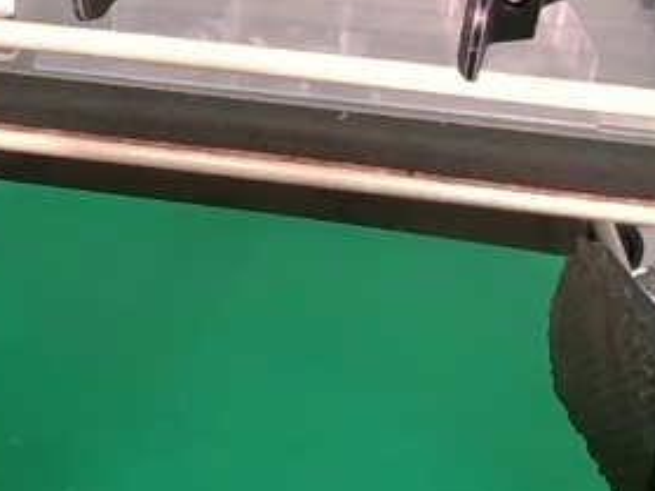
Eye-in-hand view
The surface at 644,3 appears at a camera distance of 122.0 cm.
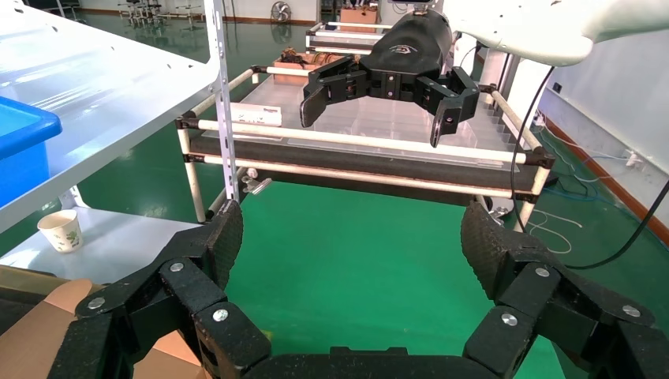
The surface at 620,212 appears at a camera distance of 209.7 cm.
